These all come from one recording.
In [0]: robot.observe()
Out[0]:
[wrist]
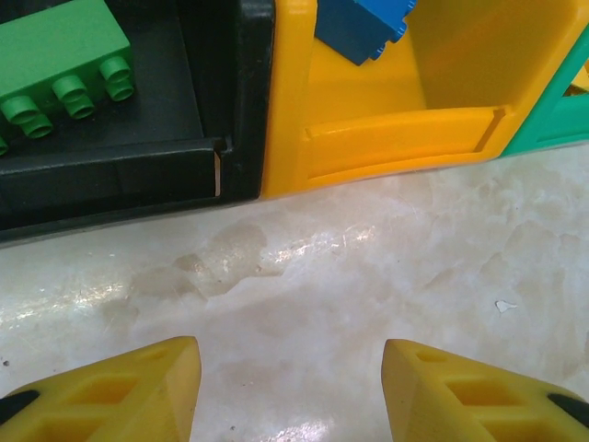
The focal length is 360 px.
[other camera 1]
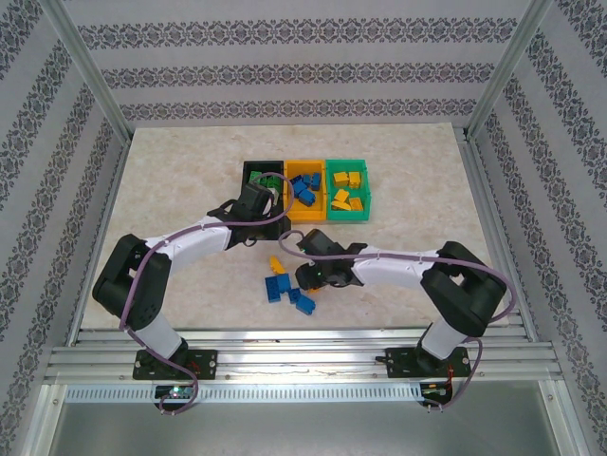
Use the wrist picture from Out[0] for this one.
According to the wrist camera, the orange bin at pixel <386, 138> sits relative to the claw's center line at 4 centimeters up.
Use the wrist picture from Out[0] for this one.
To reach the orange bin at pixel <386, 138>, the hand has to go right.
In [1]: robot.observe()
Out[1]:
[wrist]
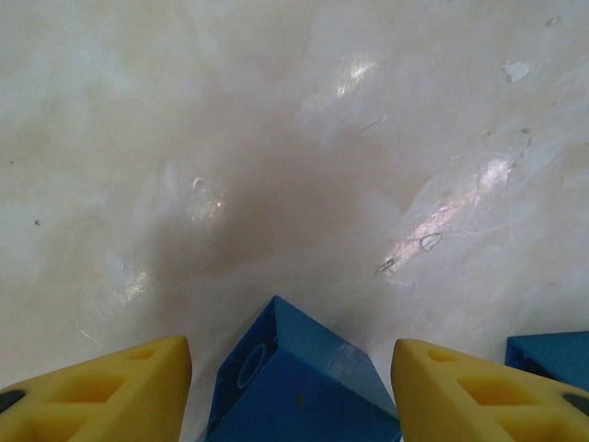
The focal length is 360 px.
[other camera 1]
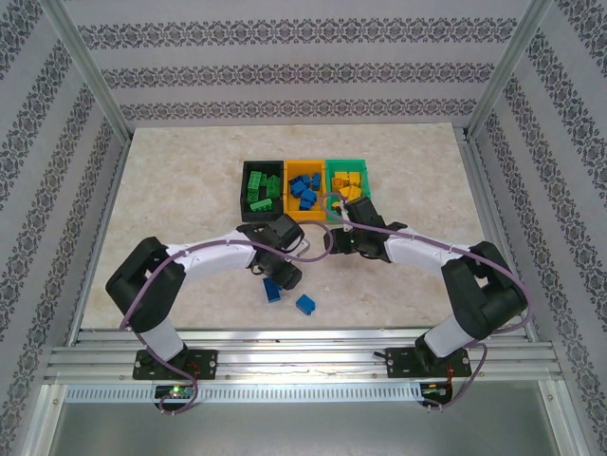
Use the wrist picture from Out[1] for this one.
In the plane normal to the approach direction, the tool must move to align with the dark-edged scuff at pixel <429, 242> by 4 centimeters to the right and 2 centimeters up.
